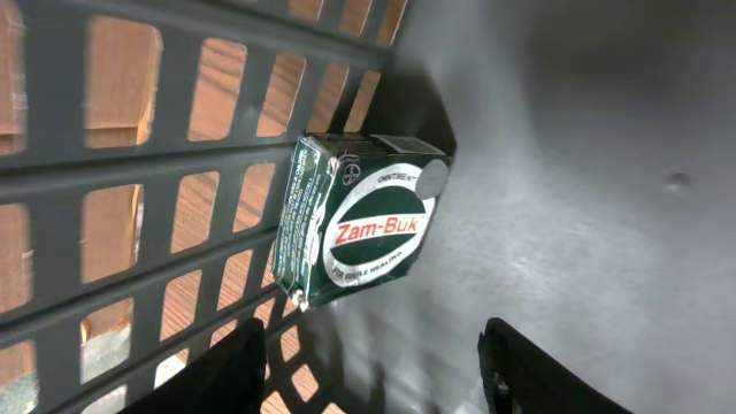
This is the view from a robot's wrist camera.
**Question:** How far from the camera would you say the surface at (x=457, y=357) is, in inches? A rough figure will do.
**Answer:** Approximately 7in

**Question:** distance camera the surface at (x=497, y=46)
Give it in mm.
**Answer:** Approximately 147mm

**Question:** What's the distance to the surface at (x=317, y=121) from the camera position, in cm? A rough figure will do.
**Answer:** Approximately 13cm

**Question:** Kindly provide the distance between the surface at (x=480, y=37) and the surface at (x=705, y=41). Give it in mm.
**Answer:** Approximately 73mm

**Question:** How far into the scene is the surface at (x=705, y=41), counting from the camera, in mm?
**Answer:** Approximately 121mm

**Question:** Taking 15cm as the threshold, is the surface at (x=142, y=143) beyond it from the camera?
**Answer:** No

